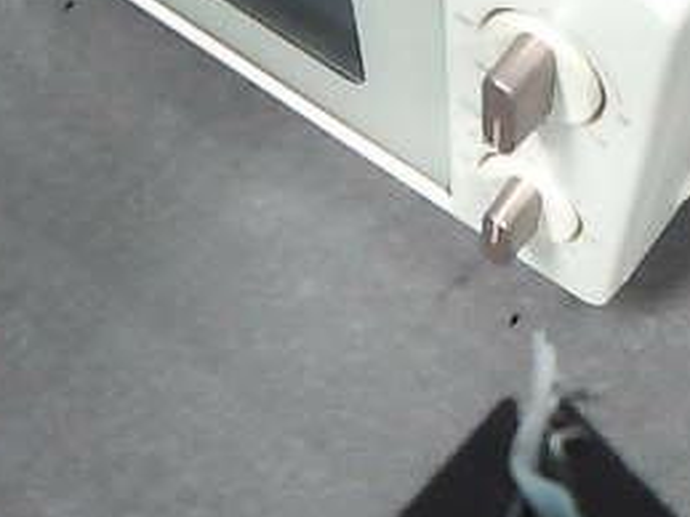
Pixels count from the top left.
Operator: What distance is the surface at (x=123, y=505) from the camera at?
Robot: Roughly 41.4 cm
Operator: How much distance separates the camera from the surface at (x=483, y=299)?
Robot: Roughly 43.1 cm
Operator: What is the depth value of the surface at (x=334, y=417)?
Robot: Roughly 41.9 cm
